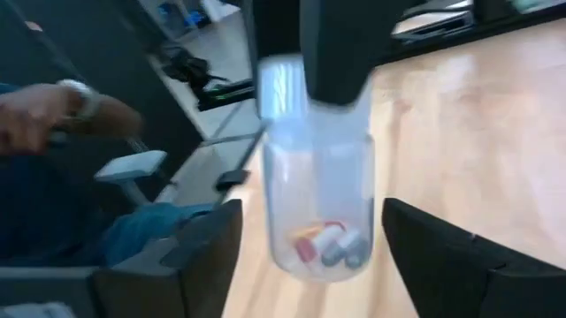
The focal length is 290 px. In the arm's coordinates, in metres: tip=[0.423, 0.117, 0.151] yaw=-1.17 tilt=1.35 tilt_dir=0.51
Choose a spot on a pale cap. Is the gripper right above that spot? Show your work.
Pale cap: pixel (281, 79)
Where the gripper would land: (311, 209)
Gap right in the picture ≈ 0.011 m (measured parallel to the ground, though from here the point appears left of the landing spot)
Gap up in the picture ≈ 0.006 m
Picture right, in the arm's axes = (cos(yaw), sin(yaw)) = (cos(-1.17), sin(-1.17)) = (0.390, -0.921)
Picture up, in the arm's axes = (-sin(yaw), cos(yaw)) = (0.921, 0.390)
Move = gap right × picture right + gap up × picture up = 0.011 × (0.390, -0.921) + 0.006 × (0.921, 0.390) = (0.010, -0.008) m
Goal = tip + move = (0.423, 0.117) + (0.010, -0.008) = (0.433, 0.109) m
Length of the move = √(0.010² + (-0.008)²) = 0.013 m
Lined up (within 0.02 m)? 0.013 < 0.02, so yes
